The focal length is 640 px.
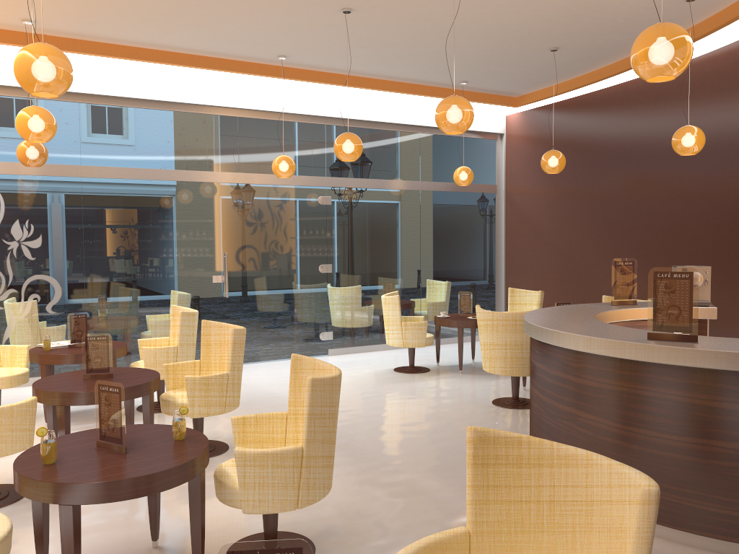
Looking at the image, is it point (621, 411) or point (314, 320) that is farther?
point (314, 320)

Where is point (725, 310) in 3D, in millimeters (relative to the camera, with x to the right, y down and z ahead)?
(3947, 372, 7092)

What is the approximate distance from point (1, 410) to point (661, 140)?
25.0 feet

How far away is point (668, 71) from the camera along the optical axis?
323 cm

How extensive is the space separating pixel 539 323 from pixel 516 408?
2210mm

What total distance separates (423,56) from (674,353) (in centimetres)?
568

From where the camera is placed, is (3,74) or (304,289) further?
(304,289)

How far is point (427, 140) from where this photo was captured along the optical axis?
10.2 metres

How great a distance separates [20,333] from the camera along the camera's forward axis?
7.56 metres

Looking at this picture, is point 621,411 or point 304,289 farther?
point 304,289

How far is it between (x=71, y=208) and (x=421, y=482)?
565 cm

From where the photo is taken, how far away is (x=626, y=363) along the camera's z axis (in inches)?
144

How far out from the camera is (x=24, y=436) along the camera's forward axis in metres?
4.10

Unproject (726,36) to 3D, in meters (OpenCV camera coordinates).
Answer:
(3.88, -2.61, 6.95)

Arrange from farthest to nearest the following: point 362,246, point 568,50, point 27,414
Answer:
1. point 362,246
2. point 568,50
3. point 27,414

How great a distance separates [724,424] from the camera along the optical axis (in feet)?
10.9

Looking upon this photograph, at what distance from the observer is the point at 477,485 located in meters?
2.21

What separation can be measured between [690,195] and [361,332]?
483 centimetres

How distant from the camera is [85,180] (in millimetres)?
7825

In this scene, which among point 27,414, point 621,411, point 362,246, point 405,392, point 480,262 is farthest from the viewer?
point 480,262

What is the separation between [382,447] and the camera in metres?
5.21

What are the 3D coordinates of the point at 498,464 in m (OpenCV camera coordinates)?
(0.45, 0.65, 2.21)

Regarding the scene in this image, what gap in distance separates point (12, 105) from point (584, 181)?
7.53 m
